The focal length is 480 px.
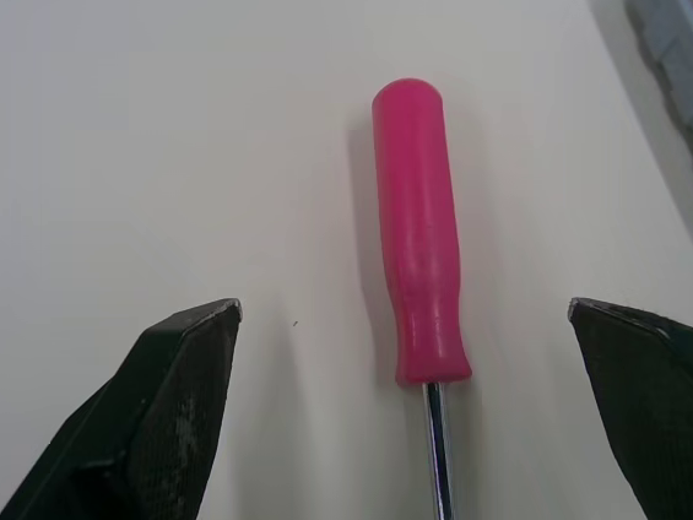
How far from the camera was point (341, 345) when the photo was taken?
13.5cm

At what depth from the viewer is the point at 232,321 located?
3.83 inches

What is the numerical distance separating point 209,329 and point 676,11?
172mm

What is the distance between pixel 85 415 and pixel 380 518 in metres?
0.087

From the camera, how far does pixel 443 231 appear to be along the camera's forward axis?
0.128m

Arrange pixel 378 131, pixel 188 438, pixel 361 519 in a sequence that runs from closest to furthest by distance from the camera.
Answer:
1. pixel 188 438
2. pixel 361 519
3. pixel 378 131

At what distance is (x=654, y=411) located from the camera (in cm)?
7.0

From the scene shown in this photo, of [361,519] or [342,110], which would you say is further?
[342,110]

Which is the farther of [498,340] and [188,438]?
[498,340]

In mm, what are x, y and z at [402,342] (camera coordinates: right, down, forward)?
(15, 22, 126)

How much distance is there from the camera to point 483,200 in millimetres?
147

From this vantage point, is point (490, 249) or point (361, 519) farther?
point (490, 249)

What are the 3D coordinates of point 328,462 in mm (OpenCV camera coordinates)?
(-5, 53, 125)

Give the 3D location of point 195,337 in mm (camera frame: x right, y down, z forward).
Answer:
(-24, 12, 77)

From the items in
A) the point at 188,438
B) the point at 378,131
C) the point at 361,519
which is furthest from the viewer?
the point at 378,131

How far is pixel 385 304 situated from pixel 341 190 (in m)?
0.037

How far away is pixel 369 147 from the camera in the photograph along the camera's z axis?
152 millimetres

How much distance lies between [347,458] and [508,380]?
4.9 cm

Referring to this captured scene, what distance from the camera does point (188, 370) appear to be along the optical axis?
2.87 inches

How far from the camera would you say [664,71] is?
161mm

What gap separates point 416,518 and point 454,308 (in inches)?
2.15

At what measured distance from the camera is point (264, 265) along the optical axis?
14.0cm
